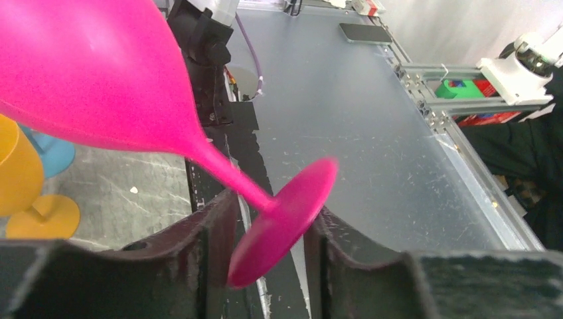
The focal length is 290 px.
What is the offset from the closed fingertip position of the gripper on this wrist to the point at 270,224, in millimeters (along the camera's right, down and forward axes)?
(2, 10, -26)

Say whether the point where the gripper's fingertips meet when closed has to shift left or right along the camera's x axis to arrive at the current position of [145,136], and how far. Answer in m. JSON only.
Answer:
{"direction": "left", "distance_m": 0.048}

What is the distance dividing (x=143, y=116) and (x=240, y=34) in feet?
1.929

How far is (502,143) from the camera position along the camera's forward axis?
0.792 meters

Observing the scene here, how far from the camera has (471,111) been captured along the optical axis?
68.3 centimetres

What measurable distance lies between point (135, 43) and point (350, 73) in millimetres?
609

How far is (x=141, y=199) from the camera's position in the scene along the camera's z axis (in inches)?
15.38

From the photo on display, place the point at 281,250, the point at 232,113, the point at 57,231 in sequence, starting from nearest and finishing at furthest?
the point at 281,250, the point at 57,231, the point at 232,113

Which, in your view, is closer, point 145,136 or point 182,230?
point 182,230

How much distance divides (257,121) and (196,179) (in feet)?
0.504

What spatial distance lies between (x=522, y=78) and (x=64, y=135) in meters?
0.921

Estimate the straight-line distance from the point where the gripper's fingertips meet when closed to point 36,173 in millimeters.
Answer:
245

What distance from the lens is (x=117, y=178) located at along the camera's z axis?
0.398 meters

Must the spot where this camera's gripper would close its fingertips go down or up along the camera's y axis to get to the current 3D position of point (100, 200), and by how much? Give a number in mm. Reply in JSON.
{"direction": "down", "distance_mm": 34}

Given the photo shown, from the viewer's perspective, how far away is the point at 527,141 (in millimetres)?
783

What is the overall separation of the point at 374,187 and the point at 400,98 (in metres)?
0.265

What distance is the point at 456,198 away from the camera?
1.730 ft

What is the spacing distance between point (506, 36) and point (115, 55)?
6.784ft

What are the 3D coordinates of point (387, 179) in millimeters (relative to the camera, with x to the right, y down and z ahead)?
(190, 32, 510)

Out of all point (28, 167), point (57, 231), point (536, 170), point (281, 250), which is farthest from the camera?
point (536, 170)

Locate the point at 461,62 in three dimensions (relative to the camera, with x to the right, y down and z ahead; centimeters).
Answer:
(104.1, -56.8, 163.7)

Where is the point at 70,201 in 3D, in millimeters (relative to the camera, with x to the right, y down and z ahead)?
(-271, 51, 365)

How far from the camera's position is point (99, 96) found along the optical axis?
0.323ft

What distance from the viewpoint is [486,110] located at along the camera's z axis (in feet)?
2.286

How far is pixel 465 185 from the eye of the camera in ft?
1.807

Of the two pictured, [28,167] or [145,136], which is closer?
[145,136]

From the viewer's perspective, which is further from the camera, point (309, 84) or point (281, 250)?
point (309, 84)
